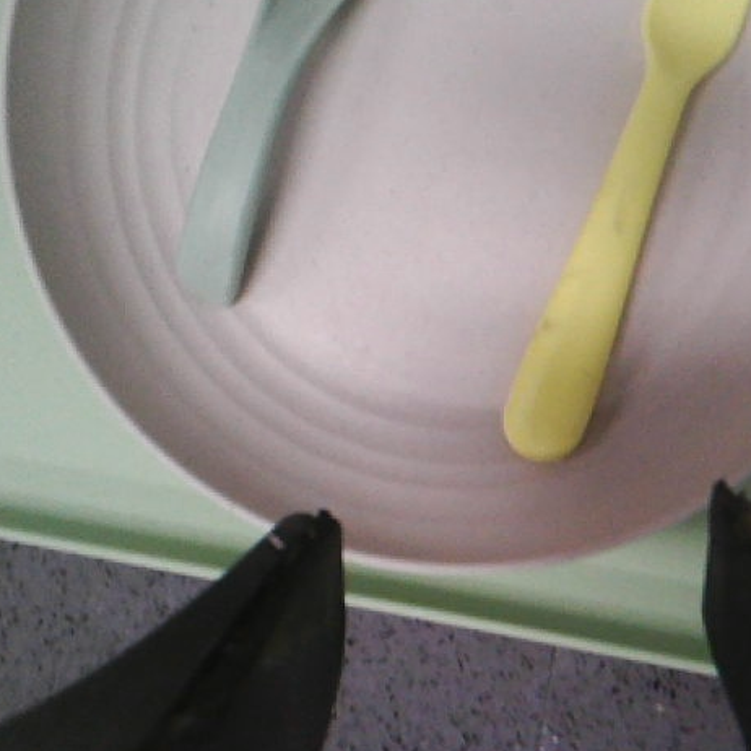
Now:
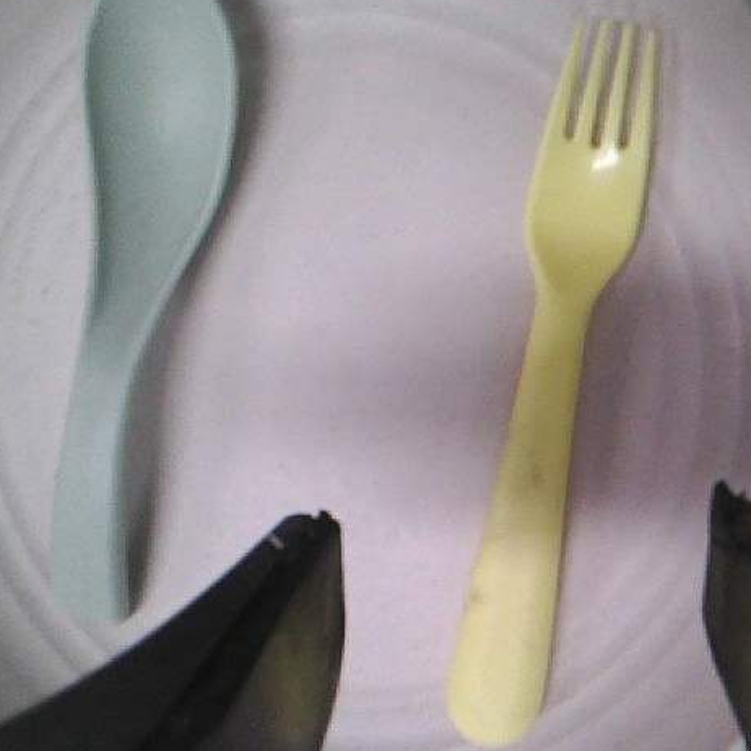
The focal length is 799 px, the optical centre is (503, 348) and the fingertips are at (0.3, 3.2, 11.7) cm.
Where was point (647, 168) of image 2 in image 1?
out of view
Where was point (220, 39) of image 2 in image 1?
out of view
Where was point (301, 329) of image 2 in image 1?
[431, 74]
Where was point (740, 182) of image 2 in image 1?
out of view
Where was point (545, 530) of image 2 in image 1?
[617, 276]
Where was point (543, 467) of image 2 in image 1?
[624, 223]
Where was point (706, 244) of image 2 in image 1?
out of view
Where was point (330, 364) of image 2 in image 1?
[451, 109]
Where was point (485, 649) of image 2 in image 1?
[545, 371]
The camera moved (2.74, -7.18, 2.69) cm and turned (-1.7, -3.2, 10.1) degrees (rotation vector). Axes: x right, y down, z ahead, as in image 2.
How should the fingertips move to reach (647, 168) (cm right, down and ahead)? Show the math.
Same point in image 1: out of view, so can't triangulate
Depth ~ 17.5 cm
Right of the camera = (x - centre x) * depth / focal length = (647 - 503) * 17.5 / 799 = 3.2 cm
Down from the camera = (y - centre y) * depth / focal length = (168 - 348) * 17.5 / 799 = -3.9 cm
Offset = (right, down, depth) - fingertips = (3.2, -3.9, 17.5) - (0.3, 3.2, 11.7) = (2.9, -7.1, 5.8) cm
Between the fingers? no
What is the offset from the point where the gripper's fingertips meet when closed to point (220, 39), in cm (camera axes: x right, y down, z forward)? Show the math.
Same point in image 1: out of view, so can't triangulate
Depth ~ 17.2 cm
Right of the camera = (x - centre x) * depth / focal length = (220 - 503) * 17.2 / 799 = -6.1 cm
Down from the camera = (y - centre y) * depth / focal length = (39 - 348) * 17.2 / 799 = -6.7 cm
Offset = (right, down, depth) - fingertips = (-6.1, -6.7, 17.2) - (0.3, 3.2, 11.7) = (-6.4, -9.9, 5.5) cm
Between the fingers? no
